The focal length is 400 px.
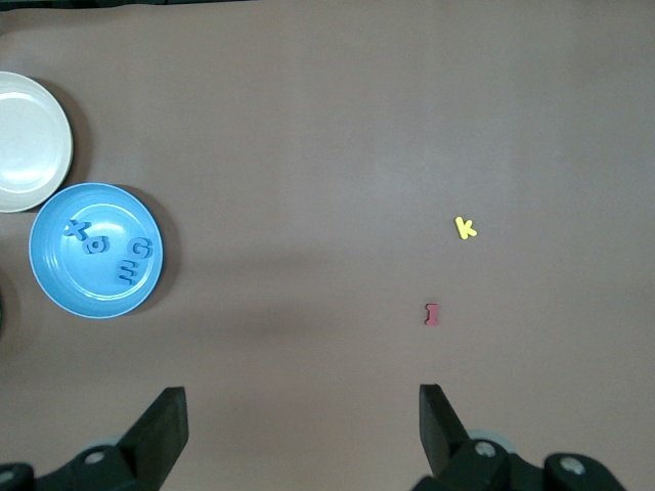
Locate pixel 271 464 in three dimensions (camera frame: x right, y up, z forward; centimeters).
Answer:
(-9.0, -33.8, 61.1)

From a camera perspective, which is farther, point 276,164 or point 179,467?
point 179,467

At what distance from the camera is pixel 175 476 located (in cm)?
61.8

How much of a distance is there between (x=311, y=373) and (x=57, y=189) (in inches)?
18.63

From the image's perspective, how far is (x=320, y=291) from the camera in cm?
58.8

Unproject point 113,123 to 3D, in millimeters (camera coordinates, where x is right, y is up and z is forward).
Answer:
(-320, 184, 581)

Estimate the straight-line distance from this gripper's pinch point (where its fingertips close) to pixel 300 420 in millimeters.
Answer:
487

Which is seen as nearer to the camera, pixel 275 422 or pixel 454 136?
pixel 454 136

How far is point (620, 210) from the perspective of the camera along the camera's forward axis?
564mm

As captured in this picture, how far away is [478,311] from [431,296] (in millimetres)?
73

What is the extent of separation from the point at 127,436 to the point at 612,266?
25.79 inches

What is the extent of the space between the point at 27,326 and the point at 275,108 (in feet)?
1.673

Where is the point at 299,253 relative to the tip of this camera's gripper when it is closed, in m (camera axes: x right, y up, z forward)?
(-0.034, 0.051, 0.421)

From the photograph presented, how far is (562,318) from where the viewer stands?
0.578 metres

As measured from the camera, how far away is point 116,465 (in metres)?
0.100

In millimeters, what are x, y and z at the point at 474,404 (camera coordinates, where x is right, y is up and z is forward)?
(218, -237, 593)

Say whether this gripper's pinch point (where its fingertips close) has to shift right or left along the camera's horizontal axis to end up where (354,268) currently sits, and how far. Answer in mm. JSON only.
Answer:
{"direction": "right", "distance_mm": 48}

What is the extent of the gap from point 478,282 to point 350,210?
215mm

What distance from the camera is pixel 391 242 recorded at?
1.900 feet

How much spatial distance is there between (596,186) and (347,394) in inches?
18.60

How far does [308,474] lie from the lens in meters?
0.610

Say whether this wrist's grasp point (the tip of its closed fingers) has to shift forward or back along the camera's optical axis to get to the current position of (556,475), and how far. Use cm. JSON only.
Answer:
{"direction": "back", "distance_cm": 7.1}

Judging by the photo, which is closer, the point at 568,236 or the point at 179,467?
the point at 568,236

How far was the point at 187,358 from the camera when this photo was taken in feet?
1.978

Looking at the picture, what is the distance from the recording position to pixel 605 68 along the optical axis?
0.550 meters
